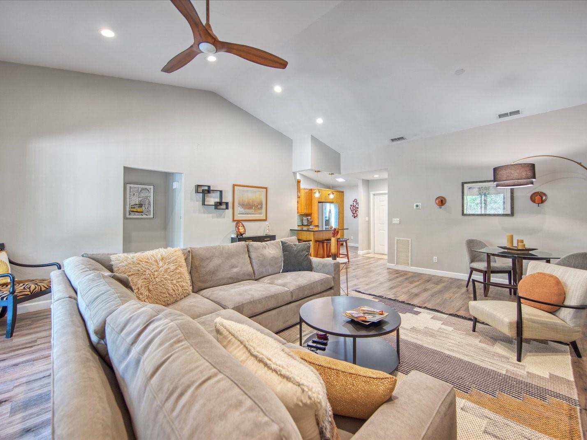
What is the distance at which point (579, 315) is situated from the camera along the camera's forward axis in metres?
2.11

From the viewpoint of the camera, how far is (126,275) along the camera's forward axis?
2.03 m

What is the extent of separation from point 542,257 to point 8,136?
6.57m

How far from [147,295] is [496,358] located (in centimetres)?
296

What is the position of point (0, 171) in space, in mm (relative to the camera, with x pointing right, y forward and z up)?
(-3530, 3273, 582)

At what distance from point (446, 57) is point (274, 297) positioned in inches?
142

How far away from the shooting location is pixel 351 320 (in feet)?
6.56

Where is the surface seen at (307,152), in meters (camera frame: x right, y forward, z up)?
(0.33, 6.16, 1.55)

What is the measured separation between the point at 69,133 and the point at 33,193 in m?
0.91

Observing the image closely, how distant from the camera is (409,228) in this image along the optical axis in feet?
18.6

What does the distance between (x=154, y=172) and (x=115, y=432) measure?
17.2 feet

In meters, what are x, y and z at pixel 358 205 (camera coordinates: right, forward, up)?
(2.19, 8.98, 0.48)

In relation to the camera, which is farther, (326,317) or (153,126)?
(153,126)

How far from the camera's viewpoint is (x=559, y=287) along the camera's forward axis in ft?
7.40

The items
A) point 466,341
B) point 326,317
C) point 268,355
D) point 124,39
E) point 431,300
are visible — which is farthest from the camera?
point 431,300

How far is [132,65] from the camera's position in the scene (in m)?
3.74

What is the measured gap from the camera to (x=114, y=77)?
4.07 metres

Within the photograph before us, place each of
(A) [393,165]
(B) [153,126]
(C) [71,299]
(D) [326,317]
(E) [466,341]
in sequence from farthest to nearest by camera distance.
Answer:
(A) [393,165] > (B) [153,126] > (E) [466,341] > (D) [326,317] > (C) [71,299]

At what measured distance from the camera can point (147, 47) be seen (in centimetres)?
335

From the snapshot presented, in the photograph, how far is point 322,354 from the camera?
2.02 meters

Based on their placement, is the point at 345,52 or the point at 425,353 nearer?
the point at 425,353

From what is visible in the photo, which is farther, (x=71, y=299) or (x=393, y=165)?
(x=393, y=165)

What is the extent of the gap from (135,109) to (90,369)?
4.53 m
